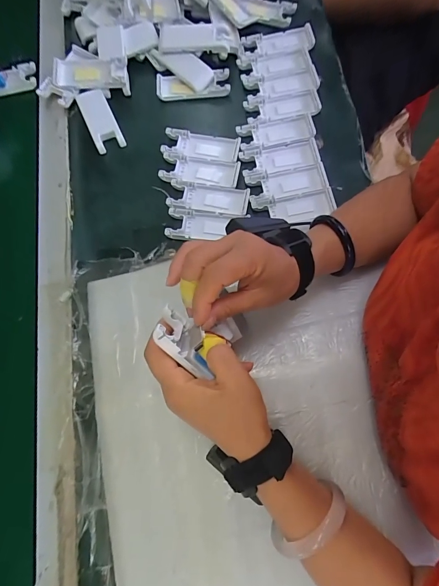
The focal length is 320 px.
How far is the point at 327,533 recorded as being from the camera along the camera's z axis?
0.227 meters

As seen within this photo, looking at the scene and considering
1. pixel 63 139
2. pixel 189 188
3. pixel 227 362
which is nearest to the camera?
pixel 227 362

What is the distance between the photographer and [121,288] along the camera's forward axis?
0.411 m

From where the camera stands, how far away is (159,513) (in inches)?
12.18

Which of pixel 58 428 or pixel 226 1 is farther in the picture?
pixel 226 1

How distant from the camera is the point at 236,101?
51.1 cm

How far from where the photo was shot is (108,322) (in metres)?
0.396

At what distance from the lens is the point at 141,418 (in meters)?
0.344

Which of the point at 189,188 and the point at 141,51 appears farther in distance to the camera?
the point at 141,51

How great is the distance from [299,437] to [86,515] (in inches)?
9.21

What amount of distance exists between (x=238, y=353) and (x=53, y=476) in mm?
236

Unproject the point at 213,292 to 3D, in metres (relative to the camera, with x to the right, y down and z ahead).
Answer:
(-0.002, 0.002, 0.255)

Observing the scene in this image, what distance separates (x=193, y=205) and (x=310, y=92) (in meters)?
0.238

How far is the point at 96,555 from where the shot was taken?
313 mm

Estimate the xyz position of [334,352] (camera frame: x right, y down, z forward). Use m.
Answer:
(0.135, 0.071, 0.355)

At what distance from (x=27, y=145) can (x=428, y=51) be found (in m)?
0.821

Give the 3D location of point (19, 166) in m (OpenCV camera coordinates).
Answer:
(-0.300, -0.186, 0.557)

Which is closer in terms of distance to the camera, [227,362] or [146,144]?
[227,362]

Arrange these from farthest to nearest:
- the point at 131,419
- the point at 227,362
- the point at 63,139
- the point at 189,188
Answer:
the point at 63,139 > the point at 189,188 > the point at 131,419 > the point at 227,362

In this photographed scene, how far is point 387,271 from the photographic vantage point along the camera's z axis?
0.309m

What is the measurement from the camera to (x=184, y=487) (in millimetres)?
317

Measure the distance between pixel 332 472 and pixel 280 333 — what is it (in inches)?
6.28

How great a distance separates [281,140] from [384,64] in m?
0.463
